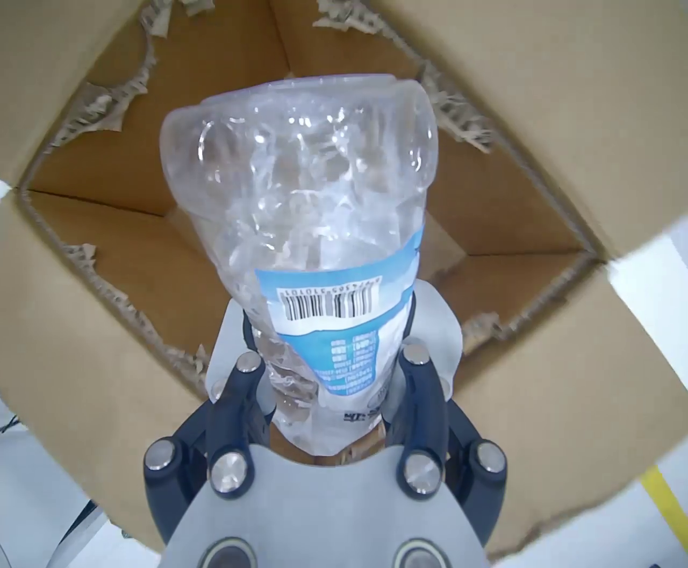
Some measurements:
the open box at <537, 177> z distance from camera: 5.4in.
more distant of pixel <370, 132> / pixel <453, 13>: Pixel <453, 13>.
viewer distance to pixel <299, 89>: 2.5in.
straight-line distance the open box at <537, 177> to pixel <71, 210>: 12.6in.
sensor-to-pixel <71, 210> distance: 7.5in.
straight-line distance pixel <613, 374> to pixel <431, 251>: 7.3in.
sensor-to-pixel <618, 294> distance: 5.5in.
closer to viewer pixel <431, 251> vs pixel <613, 374>: Pixel <613, 374>.
